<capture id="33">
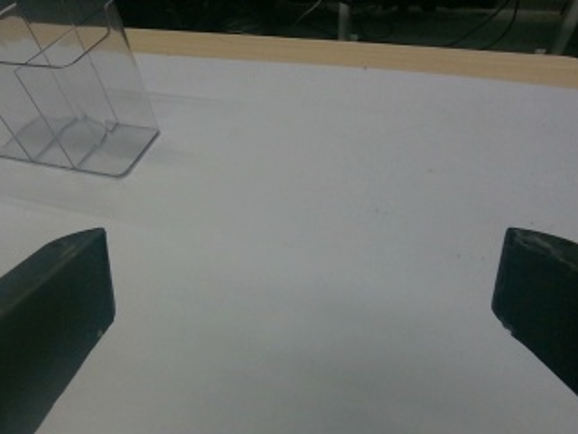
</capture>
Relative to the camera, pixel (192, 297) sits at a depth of 20.8 cm.
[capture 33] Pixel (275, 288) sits 21.0 cm from the camera.
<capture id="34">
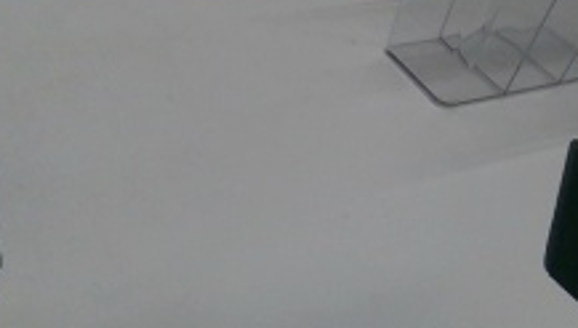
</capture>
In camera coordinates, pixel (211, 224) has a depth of 23.2 cm.
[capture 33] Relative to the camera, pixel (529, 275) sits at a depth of 8.0 cm.
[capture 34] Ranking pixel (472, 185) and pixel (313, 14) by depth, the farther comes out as pixel (313, 14).
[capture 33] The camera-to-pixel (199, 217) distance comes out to 24.6 cm.
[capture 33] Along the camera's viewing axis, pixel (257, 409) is 17.0 cm out.
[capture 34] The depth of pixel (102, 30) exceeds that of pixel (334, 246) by 8.2 cm.
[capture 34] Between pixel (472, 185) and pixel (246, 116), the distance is 11.1 cm.
